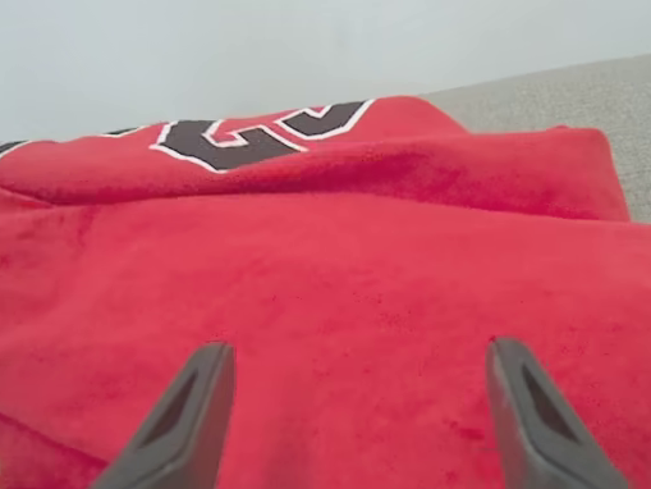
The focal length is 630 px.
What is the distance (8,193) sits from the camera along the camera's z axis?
224 mm

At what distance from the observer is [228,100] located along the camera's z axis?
618 mm

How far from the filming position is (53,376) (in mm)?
167

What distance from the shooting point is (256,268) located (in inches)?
6.78

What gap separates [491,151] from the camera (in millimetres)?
193

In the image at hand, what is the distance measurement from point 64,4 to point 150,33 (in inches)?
3.04

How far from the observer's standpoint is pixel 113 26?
23.75 inches

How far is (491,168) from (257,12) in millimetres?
430

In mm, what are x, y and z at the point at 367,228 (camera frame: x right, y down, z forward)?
(12, -4, 175)

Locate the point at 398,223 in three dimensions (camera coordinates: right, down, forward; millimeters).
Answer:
(20, -6, 175)

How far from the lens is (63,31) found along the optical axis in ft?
2.02

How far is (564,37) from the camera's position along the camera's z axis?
527 mm

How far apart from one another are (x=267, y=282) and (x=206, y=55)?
0.48 meters

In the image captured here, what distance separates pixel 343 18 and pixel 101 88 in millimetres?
243

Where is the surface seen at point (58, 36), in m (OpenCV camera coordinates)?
(-0.239, -0.185, 0.619)

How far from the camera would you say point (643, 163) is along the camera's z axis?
249 millimetres
